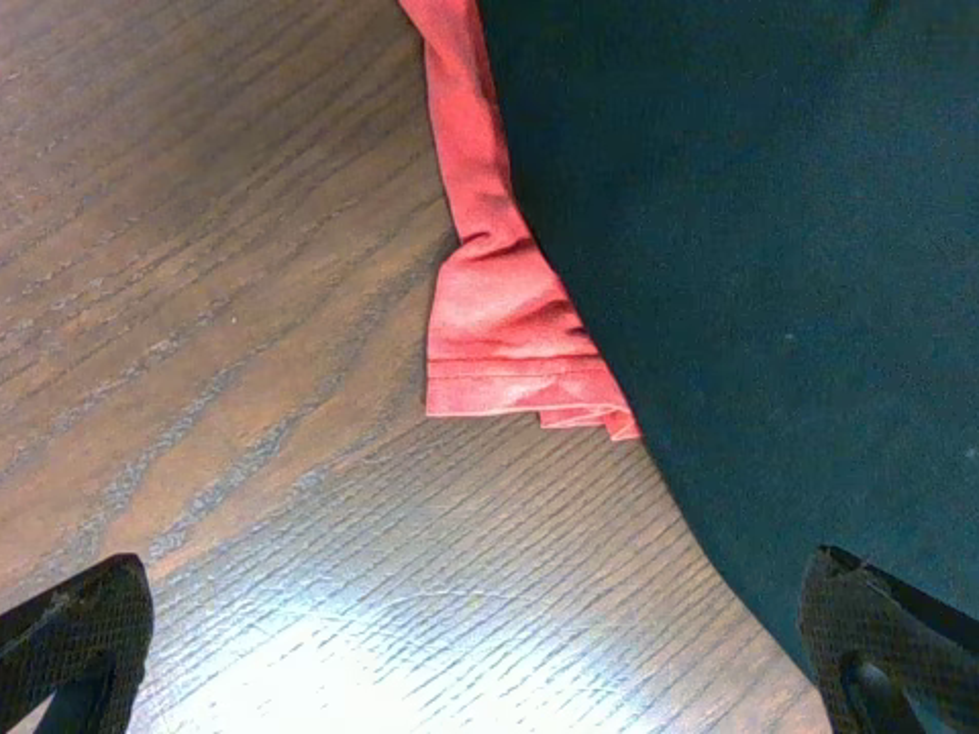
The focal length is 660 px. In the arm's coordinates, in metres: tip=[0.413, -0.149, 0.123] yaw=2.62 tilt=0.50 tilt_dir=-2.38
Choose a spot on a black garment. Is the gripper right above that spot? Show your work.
Black garment: pixel (822, 172)
Spot straight below the gripper: (412, 485)
Error right in the picture ~ 0.148 m
Error up in the picture ~ 0.112 m
Picture right, in the arm's axes = (cos(yaw), sin(yaw)) = (cos(2.62), sin(2.62)) = (-0.867, 0.498)
Picture up, in the arm's axes = (-sin(yaw), cos(yaw)) = (-0.498, -0.867)
Move = error right * picture right + error up * picture up = 0.148 * (-0.867, 0.498) + 0.112 * (-0.498, -0.867) = (-0.184, -0.023) m
Goal = tip + move = (0.413, -0.149) + (-0.184, -0.023) = (0.229, -0.172) m
Length of the move = sqrt((-0.184)**2 + (-0.023)**2) = 0.185 m
Lined up (within 0.02 m)? 0.185 >= 0.02, so no
